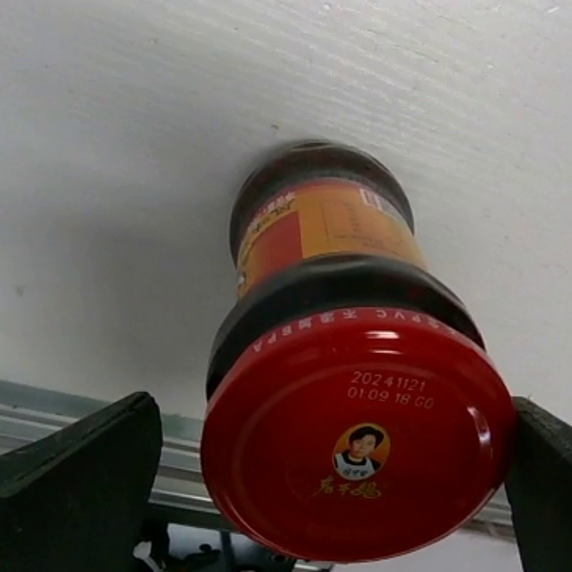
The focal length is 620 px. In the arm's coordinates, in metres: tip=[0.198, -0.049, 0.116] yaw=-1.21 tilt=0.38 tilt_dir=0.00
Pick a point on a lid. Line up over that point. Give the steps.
Lid: at (358, 428)
Spot straight below the gripper: (326, 408)
Error right in the picture ≈ 0.003 m
Error up in the picture ≈ 0.015 m (measured in the arm's xy plane; from this camera angle, the point appears below the landing spot)
Picture right, in the arm's axes = (cos(yaw), sin(yaw)) = (cos(-1.21), sin(-1.21)) = (0.353, -0.936)
Picture up, in the arm's axes = (-sin(yaw), cos(yaw)) = (0.936, 0.353)
Move = error right × picture right + error up × picture up = 0.003 × (0.353, -0.936) + 0.015 × (0.936, 0.353) = (0.015, 0.002) m
New position = tip + move = (0.198, -0.049) + (0.015, 0.002) = (0.213, -0.047) m
Length of the move = √(0.015² + 0.002²) = 0.015 m
Lined up to begin with (within 0.02 m)? 0.015 < 0.02, so yes
